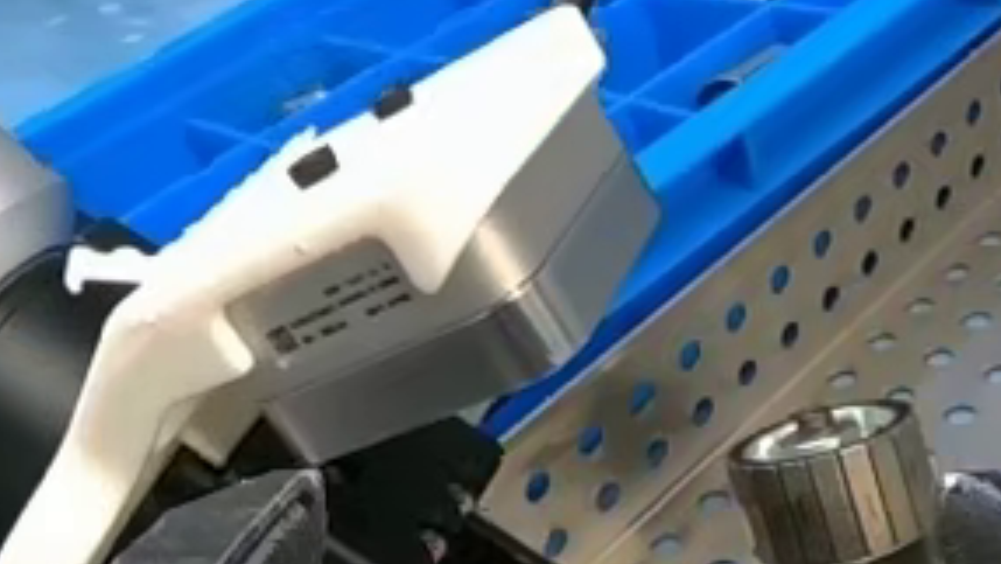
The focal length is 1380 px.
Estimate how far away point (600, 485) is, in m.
0.273
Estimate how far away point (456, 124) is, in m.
0.135
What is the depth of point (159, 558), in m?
0.085
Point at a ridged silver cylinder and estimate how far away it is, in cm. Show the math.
Location: (838, 485)
Edge pixels: (748, 516), (928, 456)
Size in pixels = sqrt((928 - 748)**2 + (516 - 456)**2) = 190 px
Actual size ~ 3.3 cm
Depth = focal length * actual size / size in pixels = 1380 * 3.3 / 190 = 24.0 cm
